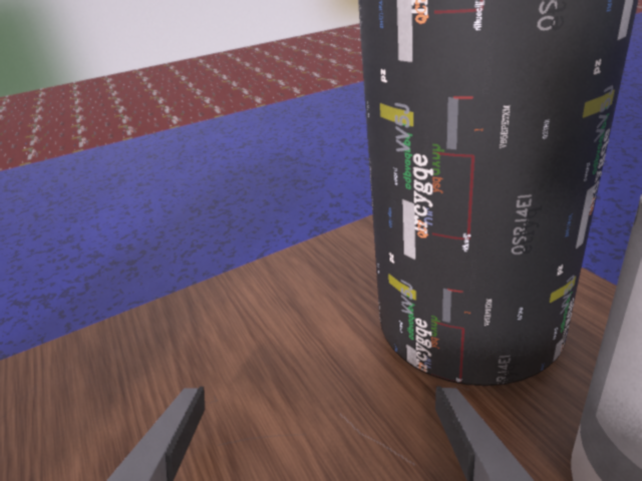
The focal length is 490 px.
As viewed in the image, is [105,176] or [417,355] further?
[105,176]

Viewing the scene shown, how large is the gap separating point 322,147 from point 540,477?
0.263m

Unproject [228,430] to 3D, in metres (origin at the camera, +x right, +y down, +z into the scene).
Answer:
(-0.030, 0.061, 0.156)

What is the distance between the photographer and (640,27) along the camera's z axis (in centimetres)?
54.4

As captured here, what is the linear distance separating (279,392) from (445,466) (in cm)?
5.9

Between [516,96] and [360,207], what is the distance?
0.168 m

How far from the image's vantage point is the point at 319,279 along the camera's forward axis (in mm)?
218

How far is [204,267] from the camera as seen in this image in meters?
0.239

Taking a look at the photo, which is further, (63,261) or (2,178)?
(2,178)

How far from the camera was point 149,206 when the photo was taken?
303 mm

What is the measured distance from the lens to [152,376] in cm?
17.9

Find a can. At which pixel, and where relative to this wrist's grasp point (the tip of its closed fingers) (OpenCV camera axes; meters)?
(486, 172), offset (0.039, -0.065, -0.038)

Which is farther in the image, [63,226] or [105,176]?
[105,176]

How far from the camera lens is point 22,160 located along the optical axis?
241.0 centimetres

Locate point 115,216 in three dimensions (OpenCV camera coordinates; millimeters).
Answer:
(-125, -14, 296)

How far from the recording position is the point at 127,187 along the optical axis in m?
0.331

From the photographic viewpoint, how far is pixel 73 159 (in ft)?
1.285

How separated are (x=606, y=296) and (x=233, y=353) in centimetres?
14.5
